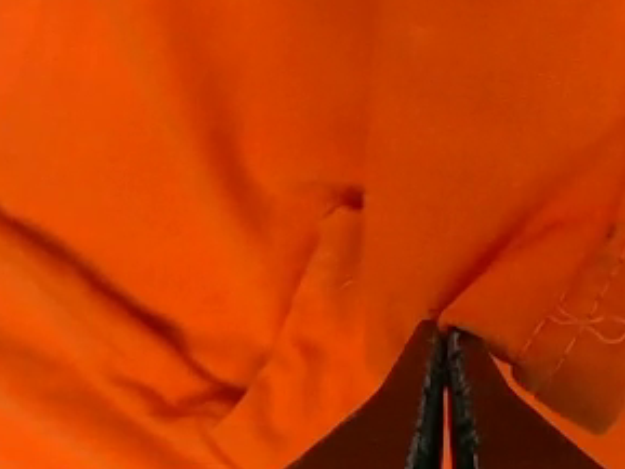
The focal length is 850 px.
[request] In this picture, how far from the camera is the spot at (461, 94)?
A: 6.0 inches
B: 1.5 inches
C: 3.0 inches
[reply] A
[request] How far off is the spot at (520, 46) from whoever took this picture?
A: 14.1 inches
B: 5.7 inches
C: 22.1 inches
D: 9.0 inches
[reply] B
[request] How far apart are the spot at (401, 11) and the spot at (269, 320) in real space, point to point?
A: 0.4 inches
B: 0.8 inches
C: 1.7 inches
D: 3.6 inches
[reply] D
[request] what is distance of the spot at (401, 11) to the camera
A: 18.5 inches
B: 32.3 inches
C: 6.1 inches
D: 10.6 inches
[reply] C
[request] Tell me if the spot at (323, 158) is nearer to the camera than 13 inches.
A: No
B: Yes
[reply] B
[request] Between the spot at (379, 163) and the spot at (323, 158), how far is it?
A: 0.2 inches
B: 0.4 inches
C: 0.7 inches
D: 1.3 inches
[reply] D
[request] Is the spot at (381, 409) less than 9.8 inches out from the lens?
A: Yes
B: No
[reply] A
